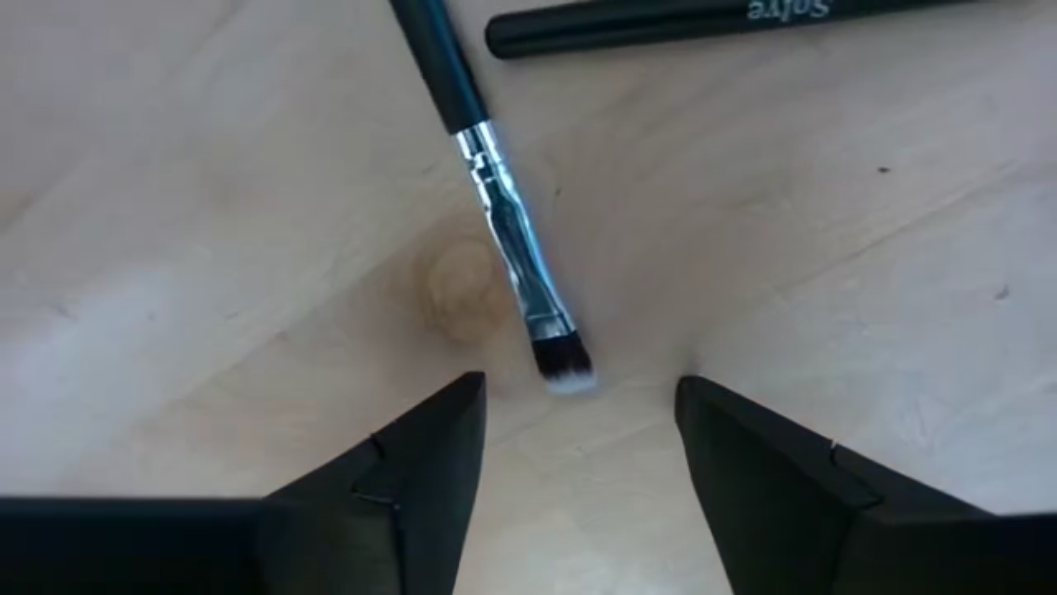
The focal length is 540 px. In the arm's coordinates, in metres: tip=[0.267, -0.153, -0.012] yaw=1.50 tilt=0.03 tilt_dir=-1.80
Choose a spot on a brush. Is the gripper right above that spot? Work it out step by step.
Brush: at (564, 361)
Spot straight below the gripper: (582, 396)
Error right in the image ≈ -0.005 m
Error up in the image ≈ 0.010 m
Image right, in the arm's axes = (cos(yaw), sin(yaw)) = (cos(1.50), sin(1.50)) = (0.071, 0.997)
Image up, in the arm's axes = (-sin(yaw), cos(yaw)) = (-0.997, 0.071)
Move = error right * image right + error up * image up = -0.005 * (0.071, 0.997) + 0.010 * (-0.997, 0.071) = (-0.010, -0.004) m
Goal = tip + move = (0.267, -0.153) + (-0.010, -0.004) = (0.257, -0.157) m
Distance to move = sqrt((-0.010)^2 + (-0.004)^2) = 0.011 m
Lined up (within 0.02 m)? 0.011 < 0.02, so yes
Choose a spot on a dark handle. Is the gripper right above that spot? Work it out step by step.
Dark handle: at (431, 27)
Spot straight below the gripper: (582, 396)
Error right in the image ≈ -0.026 m
Error up in the image ≈ 0.067 m
Image right, in the arm's axes = (cos(yaw), sin(yaw)) = (cos(1.50), sin(1.50)) = (0.071, 0.997)
Image up, in the arm's axes = (-sin(yaw), cos(yaw)) = (-0.997, 0.071)
Move = error right * image right + error up * image up = -0.026 * (0.071, 0.997) + 0.067 * (-0.997, 0.071) = (-0.069, -0.021) m
Goal = tip + move = (0.267, -0.153) + (-0.069, -0.021) = (0.198, -0.174) m
Distance to move = sqrt((-0.069)^2 + (-0.021)^2) = 0.072 m
Lined up (within 0.02 m)? 0.072 >= 0.02, so no
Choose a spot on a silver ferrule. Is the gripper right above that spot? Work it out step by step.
Silver ferrule: at (549, 321)
Spot straight below the gripper: (582, 396)
Error right in the image ≈ -0.007 m
Error up in the image ≈ 0.018 m
Image right, in the arm's axes = (cos(yaw), sin(yaw)) = (cos(1.50), sin(1.50)) = (0.071, 0.997)
Image up, in the arm's axes = (-sin(yaw), cos(yaw)) = (-0.997, 0.071)
Move = error right * image right + error up * image up = -0.007 * (0.071, 0.997) + 0.018 * (-0.997, 0.071) = (-0.018, -0.006) m
Goal = tip + move = (0.267, -0.153) + (-0.018, -0.006) = (0.249, -0.159) m
Distance to move = sqrt((-0.018)^2 + (-0.006)^2) = 0.019 m
Lined up (within 0.02 m)? 0.019 < 0.02, so yes
